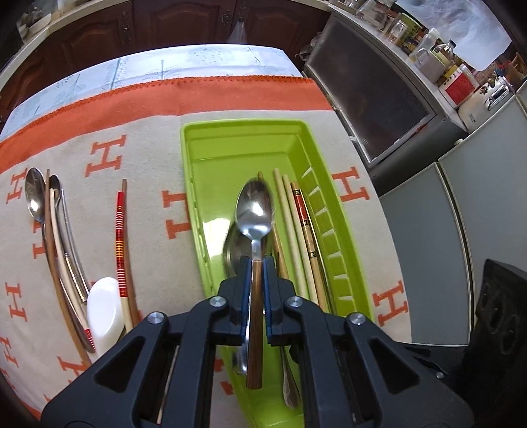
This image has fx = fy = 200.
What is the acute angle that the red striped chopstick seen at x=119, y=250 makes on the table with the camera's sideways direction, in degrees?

81

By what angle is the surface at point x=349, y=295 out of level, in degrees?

82

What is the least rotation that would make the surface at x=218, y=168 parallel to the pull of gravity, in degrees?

88

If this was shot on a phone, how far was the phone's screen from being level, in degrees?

24

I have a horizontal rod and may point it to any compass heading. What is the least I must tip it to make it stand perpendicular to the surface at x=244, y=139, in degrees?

12

